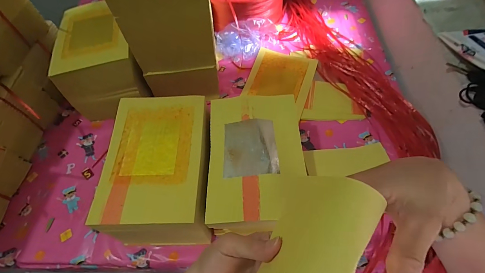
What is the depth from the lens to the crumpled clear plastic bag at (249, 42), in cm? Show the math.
Edges: (215, 46), (276, 32)
True span parallel to the image plane ≈ 17.4 cm
Span in pixels = √((276 - 215)² + (46 - 32)²) = 63 px
Focal length ≈ 250 px
Depth = focal length × true span / span in pixels = 250 × 17.4 / 63 = 69.0 cm
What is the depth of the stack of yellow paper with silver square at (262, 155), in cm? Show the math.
Edges: (256, 96), (256, 231)
True span parallel to the image plane ≈ 21.5 cm
Span in pixels = 231 - 96 = 135 px
Depth = focal length × true span / span in pixels = 250 × 21.5 / 135 = 39.8 cm
